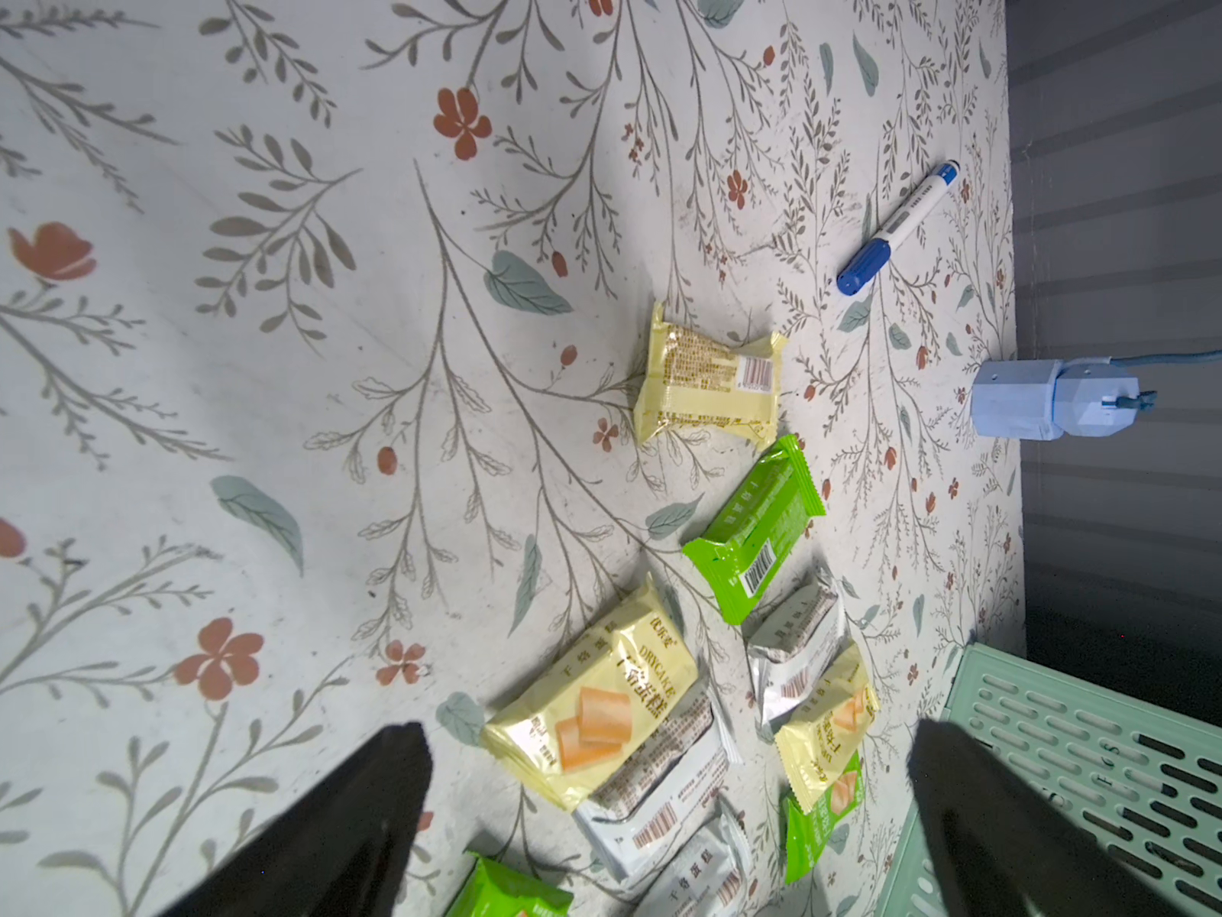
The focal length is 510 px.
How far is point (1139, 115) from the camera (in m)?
0.40
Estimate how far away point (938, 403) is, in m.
0.39
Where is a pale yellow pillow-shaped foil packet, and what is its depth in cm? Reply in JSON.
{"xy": [564, 737], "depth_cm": 19.0}
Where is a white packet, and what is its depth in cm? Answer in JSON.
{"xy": [700, 883], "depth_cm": 25.2}
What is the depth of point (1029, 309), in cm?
49.5
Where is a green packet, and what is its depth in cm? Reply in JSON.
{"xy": [741, 549], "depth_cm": 24.2}
